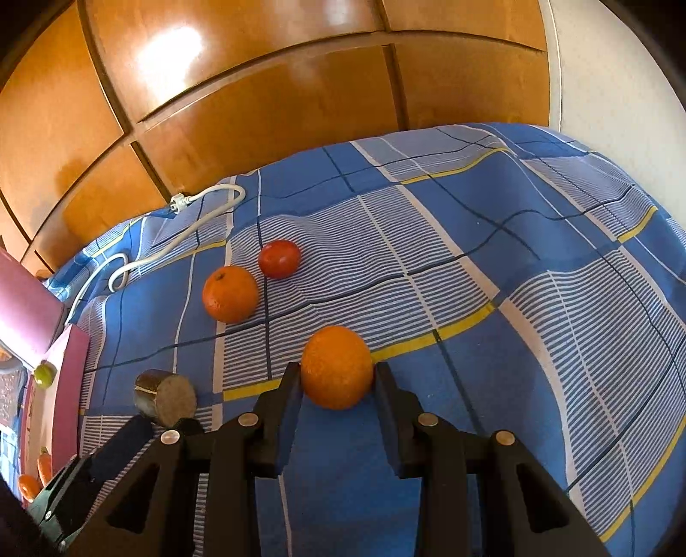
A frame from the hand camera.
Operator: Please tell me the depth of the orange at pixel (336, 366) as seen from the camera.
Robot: approximately 0.106 metres
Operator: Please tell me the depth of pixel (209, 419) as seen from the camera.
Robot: approximately 0.130 metres
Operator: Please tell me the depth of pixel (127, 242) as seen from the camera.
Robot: approximately 0.322 metres
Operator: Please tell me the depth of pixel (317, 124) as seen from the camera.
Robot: approximately 0.321 metres
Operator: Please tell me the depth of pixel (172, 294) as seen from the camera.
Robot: approximately 0.208 metres
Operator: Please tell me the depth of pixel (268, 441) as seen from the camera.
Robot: approximately 0.070 metres
